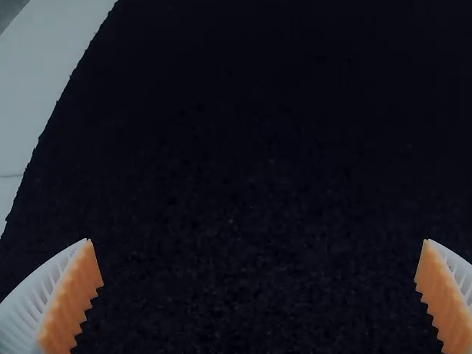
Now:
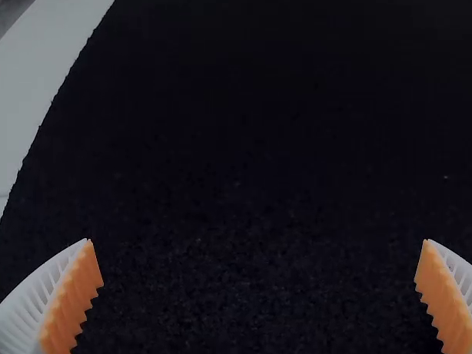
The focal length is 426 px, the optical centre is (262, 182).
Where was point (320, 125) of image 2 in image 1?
[358, 100]
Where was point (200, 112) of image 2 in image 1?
[231, 86]
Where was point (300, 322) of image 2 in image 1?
[340, 311]
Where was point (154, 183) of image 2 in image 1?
[181, 161]
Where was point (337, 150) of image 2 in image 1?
[377, 127]
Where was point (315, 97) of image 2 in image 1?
[352, 71]
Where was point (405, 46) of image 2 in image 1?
[440, 23]
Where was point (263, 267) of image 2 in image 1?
[301, 251]
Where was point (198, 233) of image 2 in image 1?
[230, 214]
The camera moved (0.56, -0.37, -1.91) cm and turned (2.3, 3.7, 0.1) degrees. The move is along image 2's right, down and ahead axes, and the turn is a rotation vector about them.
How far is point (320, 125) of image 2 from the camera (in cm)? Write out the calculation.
Match in image 1: (358, 100)
Lens distortion: small
With the camera's turn undone = (358, 100) rotated by (-2.3, -3.7, -0.1) degrees = (329, 118)
Shift in x = 329 - 320 = 9 px, too small to triangulate
Depth ≈ 31.2 cm
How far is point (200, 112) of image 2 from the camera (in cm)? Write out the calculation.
Match in image 1: (231, 86)
Lens distortion: small
With the camera's turn undone = (231, 86) rotated by (-2.3, -3.7, -0.1) degrees = (203, 103)
Shift in y = 103 - 112 = -9 px, too small to triangulate
Depth ≈ 32.5 cm
